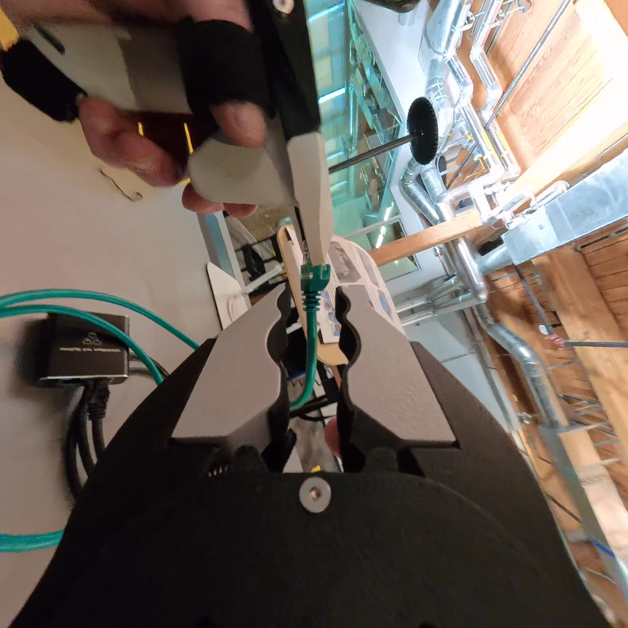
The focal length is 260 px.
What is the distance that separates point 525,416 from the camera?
319.7 cm

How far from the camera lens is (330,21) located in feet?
14.816

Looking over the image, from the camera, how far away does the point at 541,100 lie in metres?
2.535

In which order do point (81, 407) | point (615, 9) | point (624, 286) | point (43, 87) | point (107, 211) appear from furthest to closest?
point (624, 286) > point (615, 9) > point (107, 211) > point (81, 407) > point (43, 87)

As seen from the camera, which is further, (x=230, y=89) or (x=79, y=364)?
(x=79, y=364)

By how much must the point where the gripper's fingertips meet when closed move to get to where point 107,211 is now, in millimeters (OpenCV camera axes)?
(-252, -110, 168)

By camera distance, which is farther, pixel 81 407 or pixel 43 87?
pixel 81 407

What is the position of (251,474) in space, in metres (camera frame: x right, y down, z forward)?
(-0.012, 0.032, 0.053)

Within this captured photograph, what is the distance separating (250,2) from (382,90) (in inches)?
206.26

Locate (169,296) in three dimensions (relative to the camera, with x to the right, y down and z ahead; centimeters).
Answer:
(-21.0, -2.5, 38.4)

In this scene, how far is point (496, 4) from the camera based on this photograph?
221.0 centimetres

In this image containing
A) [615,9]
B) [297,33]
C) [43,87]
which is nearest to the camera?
[297,33]

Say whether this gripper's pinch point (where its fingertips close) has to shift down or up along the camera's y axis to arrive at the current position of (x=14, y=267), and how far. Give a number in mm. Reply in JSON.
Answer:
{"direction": "up", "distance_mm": 21}

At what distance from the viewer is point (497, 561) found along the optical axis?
1.65 inches

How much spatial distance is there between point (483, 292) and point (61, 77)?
3450 millimetres

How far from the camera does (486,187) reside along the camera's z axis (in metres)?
2.622

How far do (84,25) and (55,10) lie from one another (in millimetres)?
10

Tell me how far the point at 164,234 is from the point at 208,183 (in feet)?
1.240

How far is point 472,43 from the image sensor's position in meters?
2.725

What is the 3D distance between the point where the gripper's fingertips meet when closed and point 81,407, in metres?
0.207

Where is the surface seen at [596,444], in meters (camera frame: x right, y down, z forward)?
(3.323, 1.528, 3.096)

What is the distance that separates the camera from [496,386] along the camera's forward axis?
4.177 m

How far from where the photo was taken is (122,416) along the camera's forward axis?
24.6cm

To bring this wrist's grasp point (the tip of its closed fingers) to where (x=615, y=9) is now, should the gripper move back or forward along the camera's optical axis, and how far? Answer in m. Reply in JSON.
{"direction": "forward", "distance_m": 1.493}

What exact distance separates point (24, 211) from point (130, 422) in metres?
0.281

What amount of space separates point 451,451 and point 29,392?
262 mm
